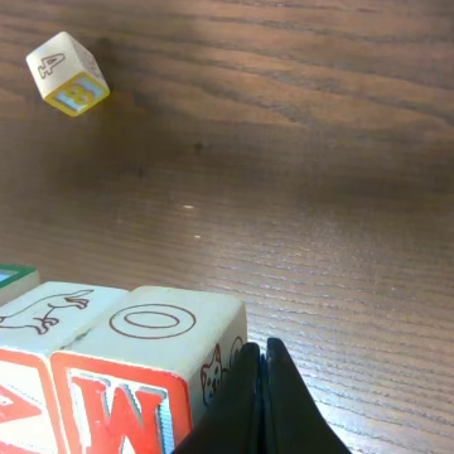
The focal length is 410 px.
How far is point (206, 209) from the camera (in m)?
0.229
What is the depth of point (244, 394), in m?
0.069
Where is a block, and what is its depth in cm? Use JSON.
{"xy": [68, 77], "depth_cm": 22.4}
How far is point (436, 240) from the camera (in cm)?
19.9
